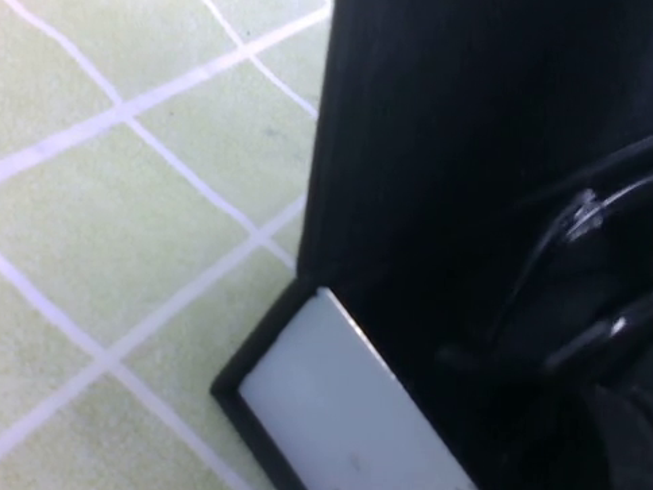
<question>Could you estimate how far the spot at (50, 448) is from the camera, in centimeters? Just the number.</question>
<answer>12.1</answer>
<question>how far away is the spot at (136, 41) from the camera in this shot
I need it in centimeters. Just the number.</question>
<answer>18.7</answer>
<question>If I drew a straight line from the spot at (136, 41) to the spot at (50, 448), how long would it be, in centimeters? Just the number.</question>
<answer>10.2</answer>
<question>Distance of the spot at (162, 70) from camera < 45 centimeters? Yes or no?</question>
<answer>yes</answer>
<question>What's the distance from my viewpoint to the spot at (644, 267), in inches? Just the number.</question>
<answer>6.1</answer>
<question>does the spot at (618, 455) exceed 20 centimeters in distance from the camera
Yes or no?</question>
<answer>no</answer>
